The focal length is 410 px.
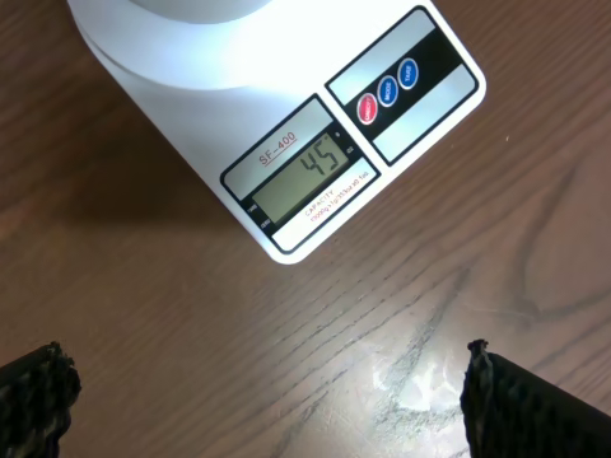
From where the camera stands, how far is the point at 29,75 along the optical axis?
22.0 cm

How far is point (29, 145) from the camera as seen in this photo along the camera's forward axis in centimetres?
21.9

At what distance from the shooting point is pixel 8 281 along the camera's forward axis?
0.218 m

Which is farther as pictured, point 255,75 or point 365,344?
point 365,344

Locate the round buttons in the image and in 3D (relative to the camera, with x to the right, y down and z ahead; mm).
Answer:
[387, 89], at (43, -73, 222)

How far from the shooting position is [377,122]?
8.75 inches

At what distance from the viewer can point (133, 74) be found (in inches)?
7.70

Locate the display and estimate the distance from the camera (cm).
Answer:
(304,172), 21.7 cm

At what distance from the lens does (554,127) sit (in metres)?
0.252

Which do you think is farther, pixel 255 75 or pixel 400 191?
pixel 400 191

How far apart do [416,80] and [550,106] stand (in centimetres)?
8.8

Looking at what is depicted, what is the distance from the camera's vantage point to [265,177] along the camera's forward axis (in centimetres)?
21.3

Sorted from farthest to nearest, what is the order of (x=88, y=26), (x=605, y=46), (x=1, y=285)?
(x=605, y=46) → (x=1, y=285) → (x=88, y=26)

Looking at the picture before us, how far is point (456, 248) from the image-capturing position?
24.5 cm

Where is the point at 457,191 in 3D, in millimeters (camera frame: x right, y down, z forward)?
(87, -22, 245)

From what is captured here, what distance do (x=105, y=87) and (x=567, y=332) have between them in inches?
11.91

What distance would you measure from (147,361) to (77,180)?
11.0cm

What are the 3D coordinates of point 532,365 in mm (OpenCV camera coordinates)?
(132, 80, 251)

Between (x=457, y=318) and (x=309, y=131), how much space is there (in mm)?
137
